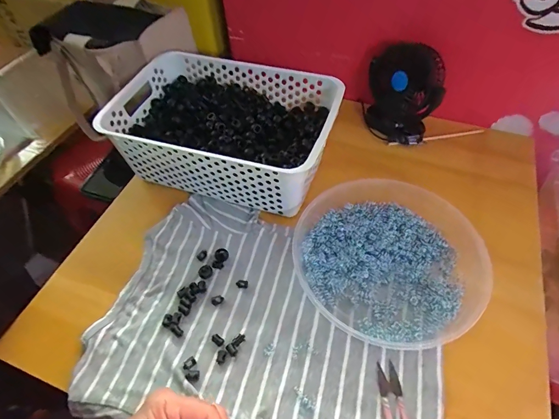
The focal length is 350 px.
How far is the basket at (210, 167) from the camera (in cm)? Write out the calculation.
Edge pixels: (98, 112), (318, 167)
Physical size ~ 34.2 cm
Apparent size = sqrt((318 - 98)**2 + (167 - 112)**2) = 227 px
Distance from the camera = focal length * physical size / apparent size = 350 * 34.2 / 227 = 52.7 cm
